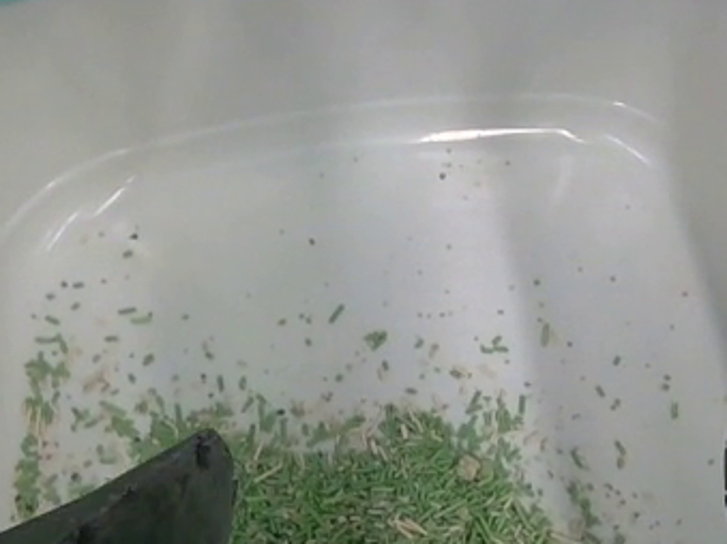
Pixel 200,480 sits 5 inches from the camera.
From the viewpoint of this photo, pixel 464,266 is 13 inches away.
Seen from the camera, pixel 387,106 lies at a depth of 14 inches.
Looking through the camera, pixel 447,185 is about 14 inches away.
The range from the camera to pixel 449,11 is 12 inches.
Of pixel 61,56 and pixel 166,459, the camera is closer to pixel 166,459.
